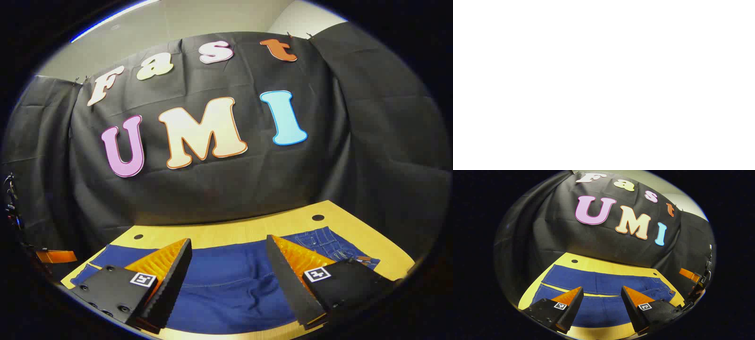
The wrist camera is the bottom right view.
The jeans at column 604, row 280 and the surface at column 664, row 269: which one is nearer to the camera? jeans at column 604, row 280
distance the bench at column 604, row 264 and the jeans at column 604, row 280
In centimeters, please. 22.7
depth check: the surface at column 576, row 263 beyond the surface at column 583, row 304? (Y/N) Y.
